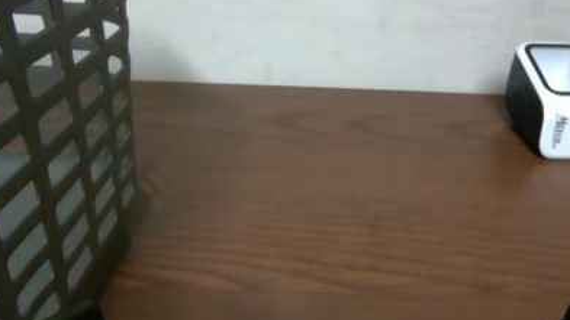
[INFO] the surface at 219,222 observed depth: 387 millimeters
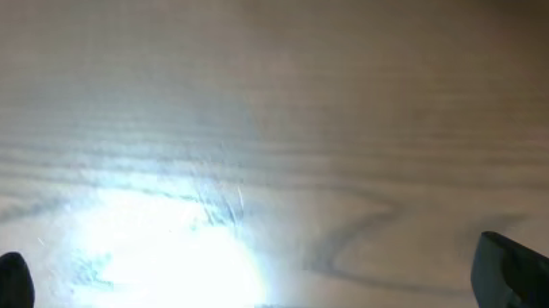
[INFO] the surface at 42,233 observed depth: 248 millimeters
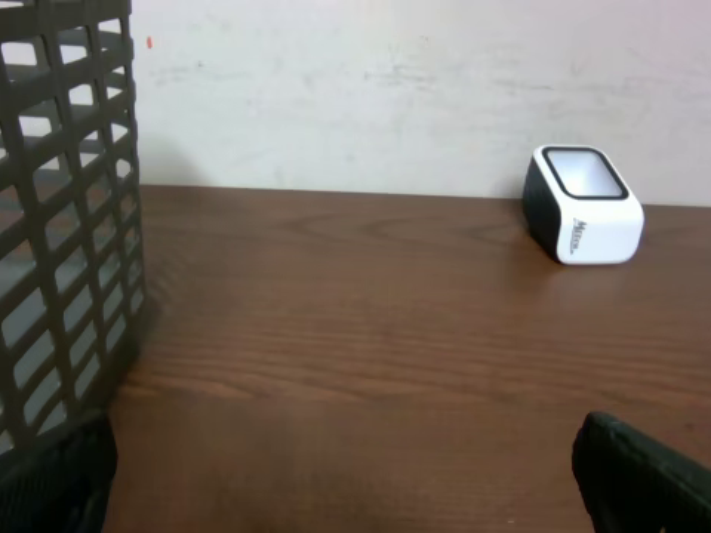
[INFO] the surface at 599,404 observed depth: 333 millimeters
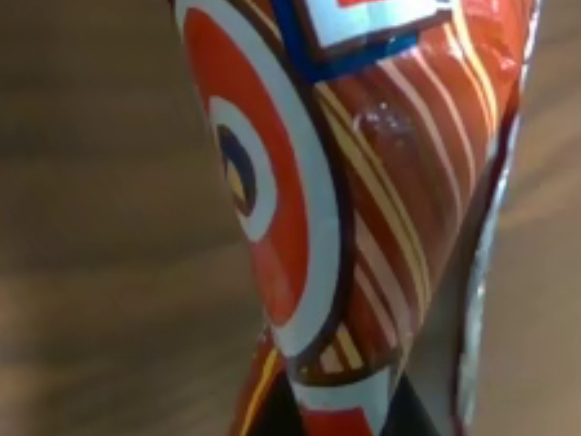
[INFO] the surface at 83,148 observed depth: 195 millimeters
